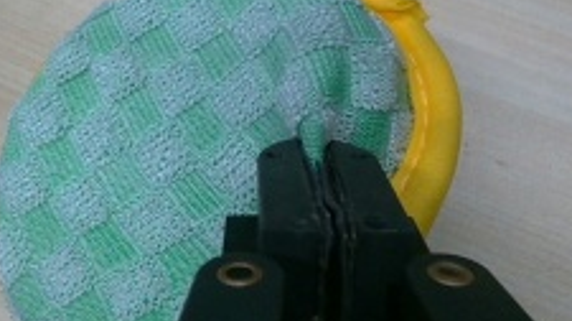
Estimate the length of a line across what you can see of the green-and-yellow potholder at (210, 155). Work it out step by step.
True size ~ 11.8 cm
Edge pixels: (10, 304), (415, 4)
Size in pixels = sqrt((415 - 10)**2 + (304 - 4)**2) = 504 px
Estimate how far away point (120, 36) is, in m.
0.129
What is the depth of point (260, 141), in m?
0.108
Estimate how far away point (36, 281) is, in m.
0.114
